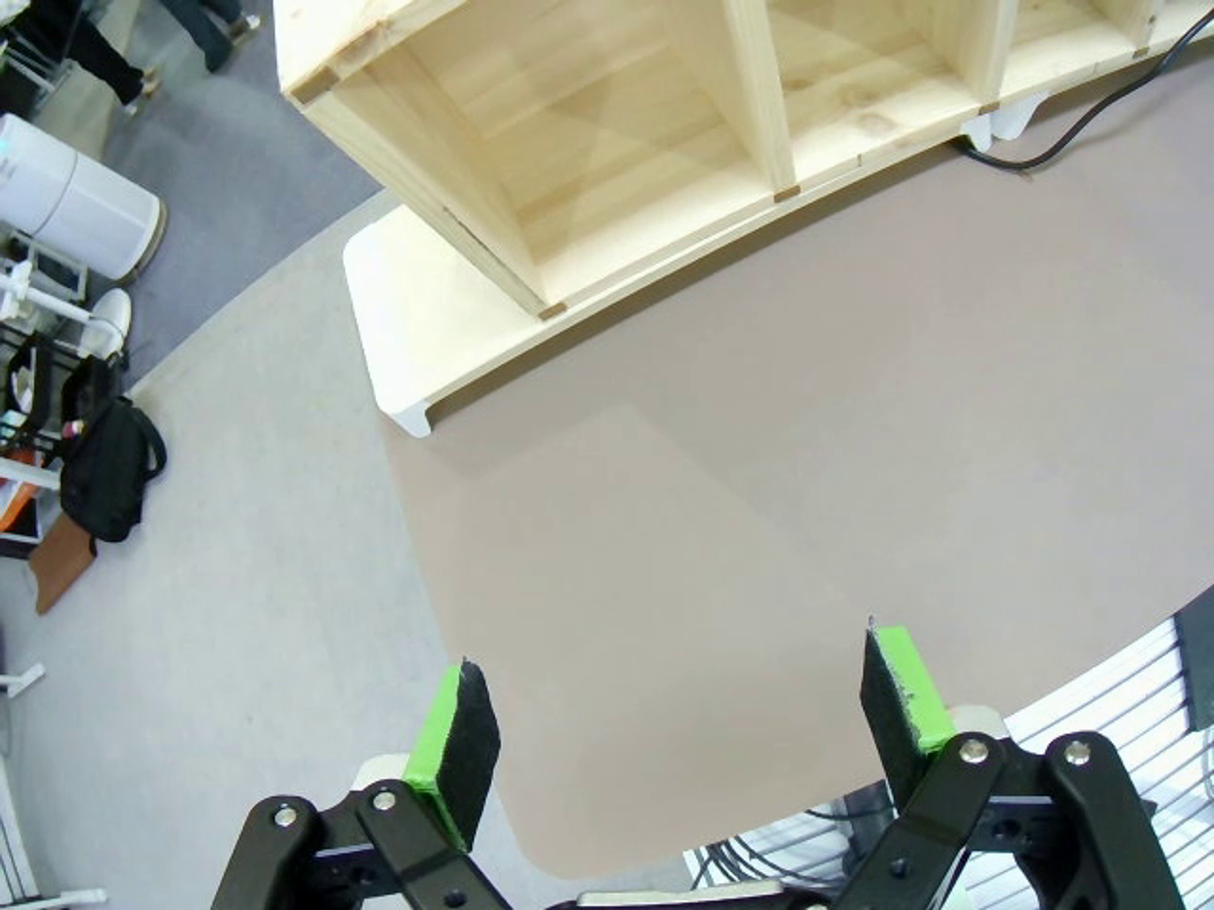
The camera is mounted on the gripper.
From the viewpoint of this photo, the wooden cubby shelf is 505 mm away.
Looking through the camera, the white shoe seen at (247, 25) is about 2137 mm away.
